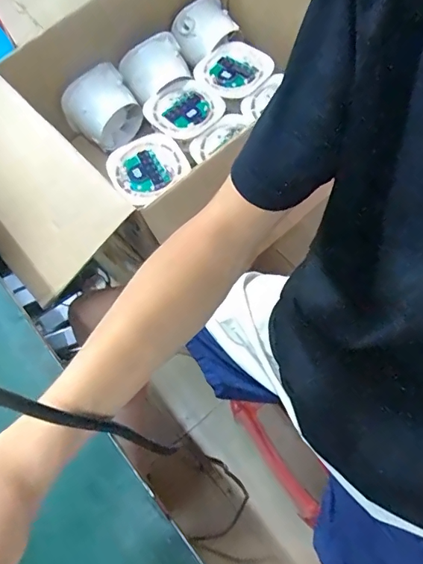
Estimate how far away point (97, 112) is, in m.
0.886
